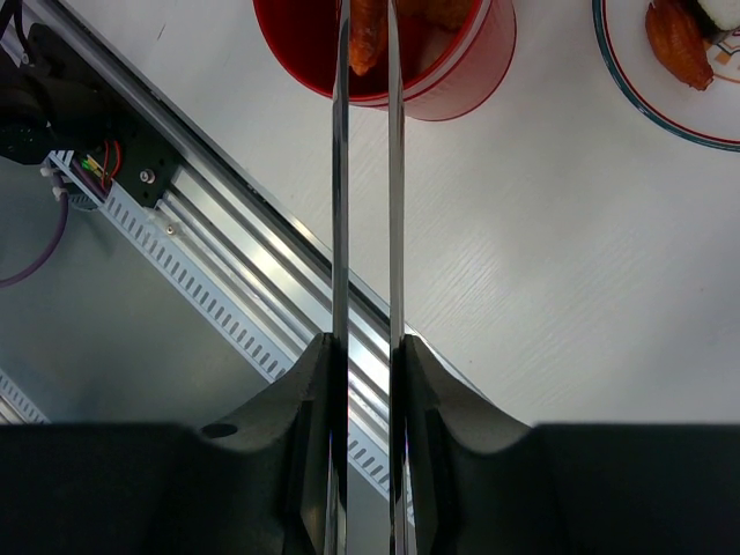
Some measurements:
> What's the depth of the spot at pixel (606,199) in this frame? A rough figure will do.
About 31 centimetres.
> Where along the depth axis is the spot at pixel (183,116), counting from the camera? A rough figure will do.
About 41 centimetres.
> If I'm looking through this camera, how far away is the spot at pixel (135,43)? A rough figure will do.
About 41 centimetres.
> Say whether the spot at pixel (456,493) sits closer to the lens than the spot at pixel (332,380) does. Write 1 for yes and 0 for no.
1
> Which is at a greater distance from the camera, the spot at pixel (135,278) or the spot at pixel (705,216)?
The spot at pixel (135,278).
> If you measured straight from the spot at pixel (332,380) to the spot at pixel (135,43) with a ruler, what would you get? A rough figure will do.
About 43 centimetres.
